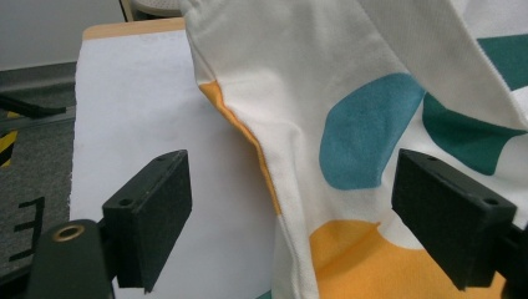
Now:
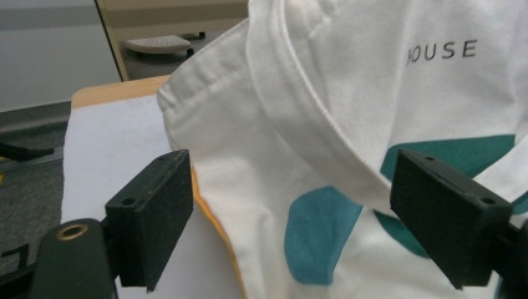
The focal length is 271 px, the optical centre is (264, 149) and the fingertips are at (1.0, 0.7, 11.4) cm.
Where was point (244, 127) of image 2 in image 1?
[276, 32]
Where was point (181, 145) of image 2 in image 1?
[204, 53]
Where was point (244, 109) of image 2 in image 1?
[278, 7]
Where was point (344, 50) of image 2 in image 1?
out of view
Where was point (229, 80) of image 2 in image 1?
out of view
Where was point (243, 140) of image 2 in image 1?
[274, 48]
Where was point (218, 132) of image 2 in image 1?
[246, 37]
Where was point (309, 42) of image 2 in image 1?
out of view
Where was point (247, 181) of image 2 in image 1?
[275, 95]
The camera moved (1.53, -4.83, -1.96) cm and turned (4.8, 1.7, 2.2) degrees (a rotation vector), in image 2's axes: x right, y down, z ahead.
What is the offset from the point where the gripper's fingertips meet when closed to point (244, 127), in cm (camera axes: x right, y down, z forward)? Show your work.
Same point in image 1: (276, 32)
Lens distortion: small
Without the rotation = (276, 32) rotated by (-4.8, -1.7, -2.2) degrees = (264, 58)
Parallax in y = 58 - 127 = -69 px
Pixels from centre = 58 - 149 = -91 px
Depth = (focal length * move down - pixels from centre * move ahead) / parallax = (271 * (-4.83) - (-91) * (-1.96)) / (-69) = (-1308.93 - 178.36) / (-69) = -1487.29 / (-69) = 21.6 cm
Right of the camera = (x - centre x) * depth / focal length = (244 - 264) * 21.6 / 271 = -1.6 cm
Down from the camera = (y - centre y) * depth / focal length = (127 - 149) * 21.6 / 271 = -1.8 cm
Offset = (right, down, depth) - fingertips = (-1.6, -1.8, 21.6) - (1.0, 0.7, 11.4) = (-2.6, -2.5, 10.2) cm
Between the fingers? no
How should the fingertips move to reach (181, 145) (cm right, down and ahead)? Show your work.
Same point in image 1: (204, 53)
Lens distortion: small
Without the rotation = (204, 53) rotated by (-4.8, -1.7, -2.2) degrees = (194, 80)
Parallax in y = 80 - 145 = -65 px
Pixels from centre = 80 - 149 = -69 px
Depth = (focal length * move down - pixels from centre * move ahead) / parallax = (271 * (-4.83) - (-69) * (-1.96)) / (-65) = (-1308.93 - 135.24) / (-65) = -1444.17 / (-65) = 22.2 cm
Right of the camera = (x - centre x) * depth / focal length = (181 - 264) * 22.2 / 271 = -6.8 cm
Down from the camera = (y - centre y) * depth / focal length = (145 - 149) * 22.2 / 271 = -0.3 cm
Offset = (right, down, depth) - fingertips = (-6.8, -0.3, 22.2) - (1.0, 0.7, 11.4) = (-7.8, -1.0, 10.8) cm
Between the fingers? no
